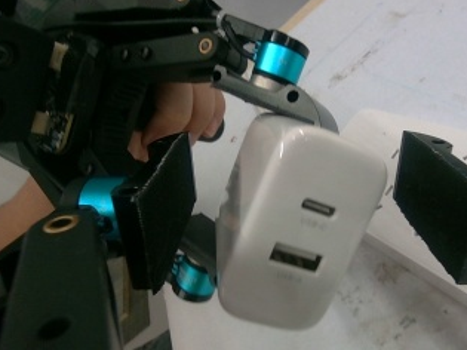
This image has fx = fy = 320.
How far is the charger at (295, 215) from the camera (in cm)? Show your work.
Real span ≈ 4.0 cm
Edge pixels: (256, 322), (326, 130)
Span in the image = √((326 - 256)² + (322 - 130)²) = 204 px
Depth = focal length × real span / span in the image = 320 × 4.0 / 204 = 6.3 cm
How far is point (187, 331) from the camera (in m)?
0.268
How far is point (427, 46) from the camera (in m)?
0.299
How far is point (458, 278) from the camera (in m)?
0.092
